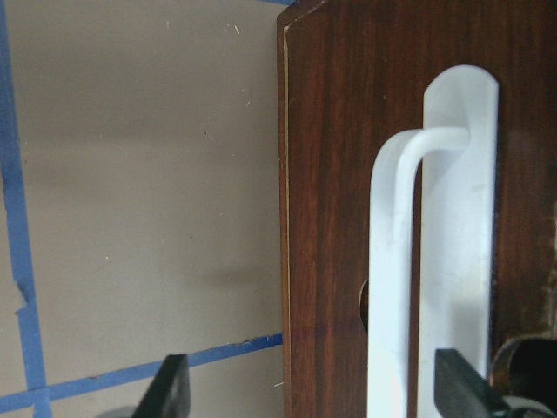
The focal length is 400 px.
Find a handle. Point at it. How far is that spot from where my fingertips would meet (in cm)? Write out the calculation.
Where the fingertips would meet: pixel (310, 357), depth ≈ 16.0 cm
Handle: pixel (455, 143), depth ≈ 13.0 cm
Ahead = object depth - fingertip depth = 13.0 - 16.0 = -3.0 cm
Right of the fingertips ≈ 4.5 cm
Down from the fingertips ≈ -8.1 cm
Total distance = √(ahead² + right² + down²) = √((-3.0)² + 4.5² + (-8.1)²) = 9.7 cm
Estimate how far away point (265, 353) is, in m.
0.301
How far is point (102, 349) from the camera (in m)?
0.249
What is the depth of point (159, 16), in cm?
24.3
